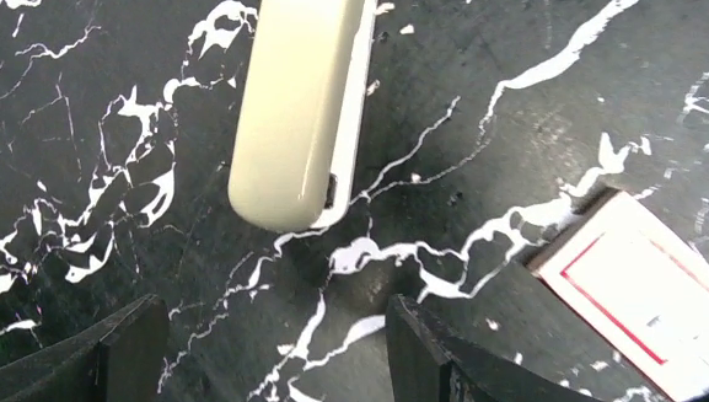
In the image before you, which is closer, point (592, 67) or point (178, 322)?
point (592, 67)

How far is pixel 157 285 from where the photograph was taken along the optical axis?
0.228 metres

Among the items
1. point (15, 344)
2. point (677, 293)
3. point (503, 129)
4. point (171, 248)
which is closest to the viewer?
point (677, 293)

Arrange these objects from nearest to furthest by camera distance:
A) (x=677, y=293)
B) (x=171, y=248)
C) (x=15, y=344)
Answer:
(x=677, y=293) < (x=171, y=248) < (x=15, y=344)

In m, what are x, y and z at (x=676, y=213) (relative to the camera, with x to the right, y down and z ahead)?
(0.105, 0.005, 0.185)

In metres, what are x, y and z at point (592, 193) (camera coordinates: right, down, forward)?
(0.080, -0.002, 0.190)

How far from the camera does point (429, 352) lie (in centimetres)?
10.0

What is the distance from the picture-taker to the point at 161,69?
0.729 ft

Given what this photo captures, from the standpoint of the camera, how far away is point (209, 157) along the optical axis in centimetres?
21.9

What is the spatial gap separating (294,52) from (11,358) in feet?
0.719

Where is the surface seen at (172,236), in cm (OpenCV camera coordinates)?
(-8.0, 1.5, 22.6)

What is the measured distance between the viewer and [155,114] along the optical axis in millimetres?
224

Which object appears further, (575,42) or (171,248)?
(171,248)

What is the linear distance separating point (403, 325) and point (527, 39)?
11.7 cm

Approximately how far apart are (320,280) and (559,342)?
9.1 centimetres

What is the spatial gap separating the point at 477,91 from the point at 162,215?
0.450ft

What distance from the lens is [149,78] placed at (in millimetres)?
223

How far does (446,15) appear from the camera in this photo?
0.197 metres

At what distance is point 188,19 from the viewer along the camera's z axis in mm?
218

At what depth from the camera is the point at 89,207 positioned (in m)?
0.234

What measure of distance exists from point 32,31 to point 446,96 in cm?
18.8

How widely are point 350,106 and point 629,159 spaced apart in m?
0.094
